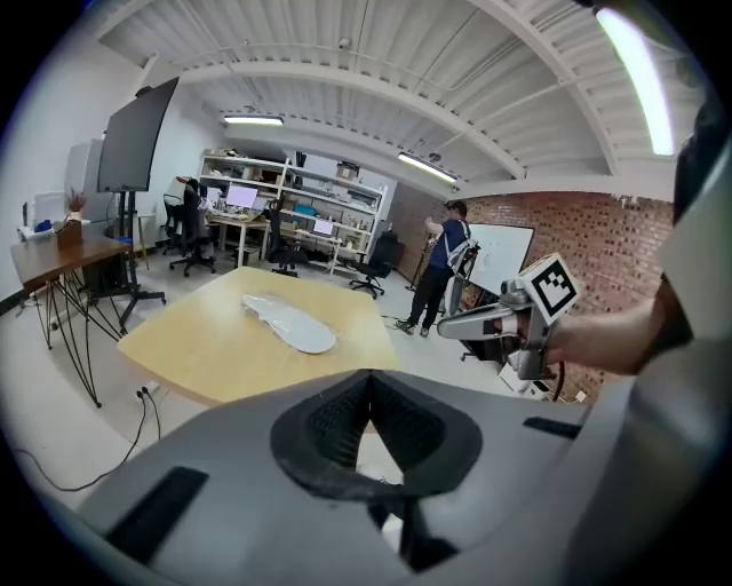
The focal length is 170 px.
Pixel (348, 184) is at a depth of 10.2 feet.
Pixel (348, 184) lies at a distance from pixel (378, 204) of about 2.3 feet.
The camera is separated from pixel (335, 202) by 9.9 feet.
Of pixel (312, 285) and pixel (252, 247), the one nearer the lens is pixel (312, 285).
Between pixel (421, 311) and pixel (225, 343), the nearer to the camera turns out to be pixel (225, 343).
